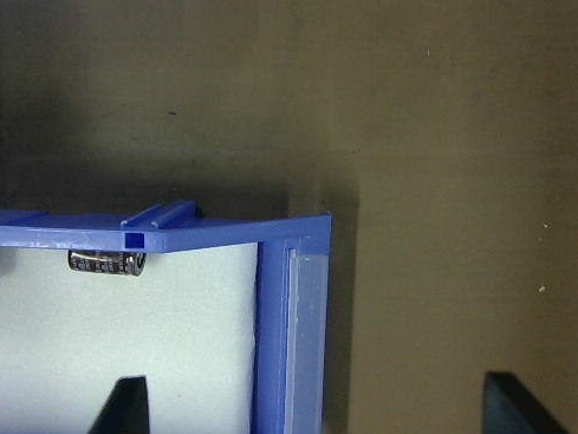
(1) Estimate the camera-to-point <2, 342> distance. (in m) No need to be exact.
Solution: about 0.41 m
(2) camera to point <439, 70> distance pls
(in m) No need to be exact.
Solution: about 0.40 m
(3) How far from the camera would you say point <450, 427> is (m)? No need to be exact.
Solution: about 0.45 m
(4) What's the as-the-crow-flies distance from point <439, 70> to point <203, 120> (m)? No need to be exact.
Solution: about 0.18 m
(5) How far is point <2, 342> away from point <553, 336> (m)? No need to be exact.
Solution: about 0.42 m
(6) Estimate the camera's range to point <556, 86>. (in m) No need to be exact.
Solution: about 0.40 m
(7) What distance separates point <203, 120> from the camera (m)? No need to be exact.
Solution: about 0.41 m
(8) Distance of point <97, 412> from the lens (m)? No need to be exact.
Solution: about 0.41 m
